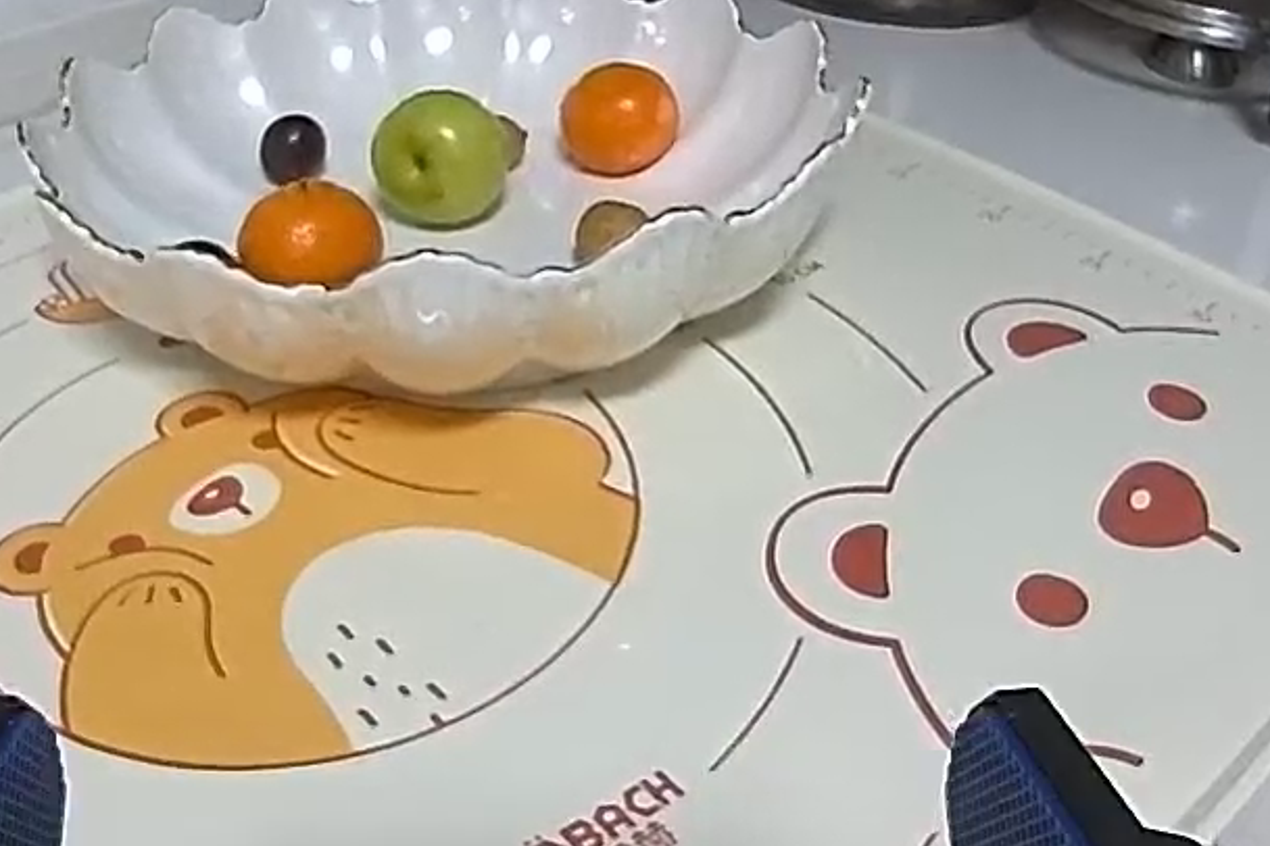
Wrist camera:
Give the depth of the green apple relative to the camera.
44.3 cm
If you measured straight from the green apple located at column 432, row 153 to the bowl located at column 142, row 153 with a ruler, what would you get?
11.7 cm
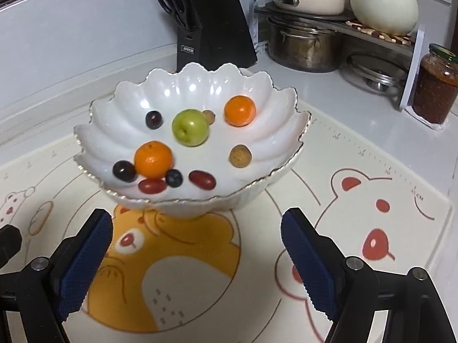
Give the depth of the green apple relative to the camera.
31.9 cm
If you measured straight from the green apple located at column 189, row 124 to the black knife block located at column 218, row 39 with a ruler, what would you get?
23.9 cm
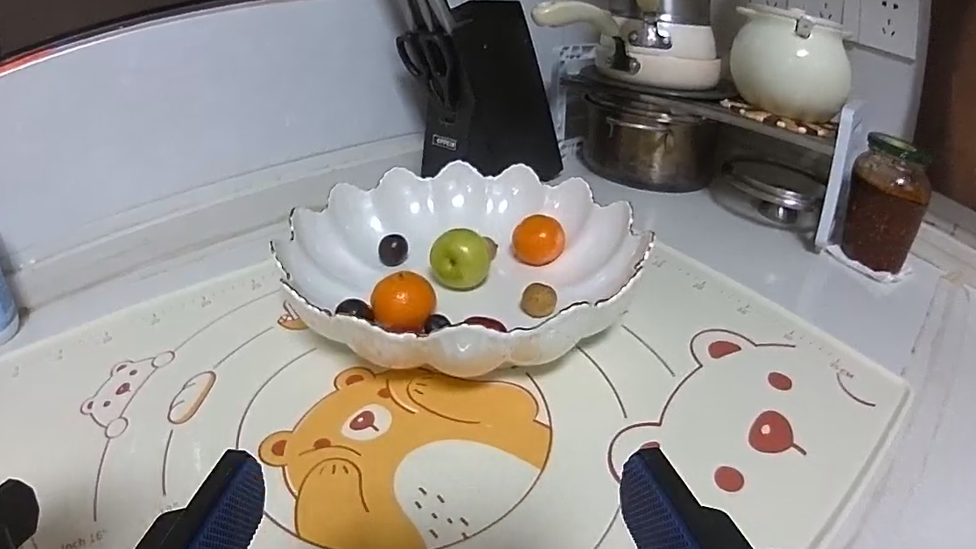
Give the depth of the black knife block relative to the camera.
58.5 cm
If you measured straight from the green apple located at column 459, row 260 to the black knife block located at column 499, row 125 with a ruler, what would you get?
24.4 cm
